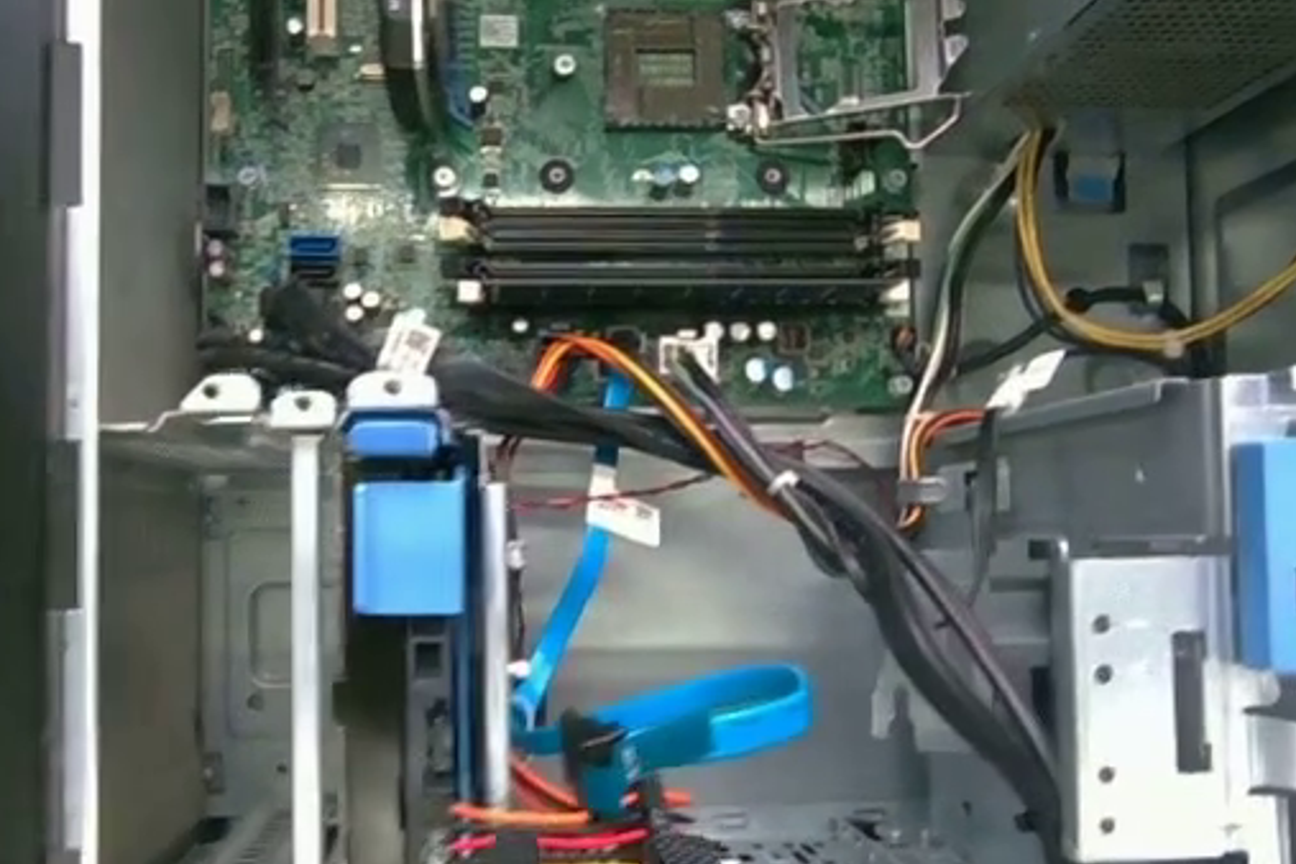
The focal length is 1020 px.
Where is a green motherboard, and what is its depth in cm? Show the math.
Pixel: (573, 149)
Edge pixels: (208, 140), (890, 140)
Size in the image = 890 - 208 = 682 px
Actual size ≈ 23.3 cm
Depth = focal length · actual size / size in the image = 1020 · 23.3 / 682 = 34.8 cm
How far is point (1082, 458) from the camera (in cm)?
25.5
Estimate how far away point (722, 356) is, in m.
0.344
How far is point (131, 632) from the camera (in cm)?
27.7
